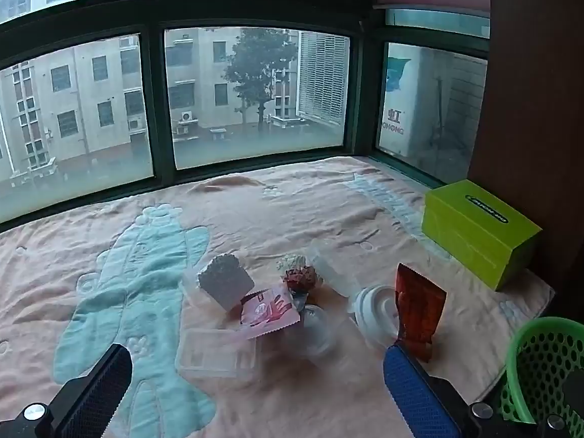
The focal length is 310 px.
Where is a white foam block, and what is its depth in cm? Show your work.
Location: (225, 282)
Edges: (208, 263), (243, 297)
Size in pixels = sqrt((243 - 208)^2 + (297 - 263)^2) = 49 px
Physical size: about 6.3 cm
Distance from the camera = focal length * physical size / size in pixels = 310 * 6.3 / 49 = 39.9 cm
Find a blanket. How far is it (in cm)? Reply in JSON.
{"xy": [3, 300], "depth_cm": 40.5}
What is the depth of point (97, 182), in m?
0.699
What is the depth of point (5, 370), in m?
0.300
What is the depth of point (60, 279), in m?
0.455
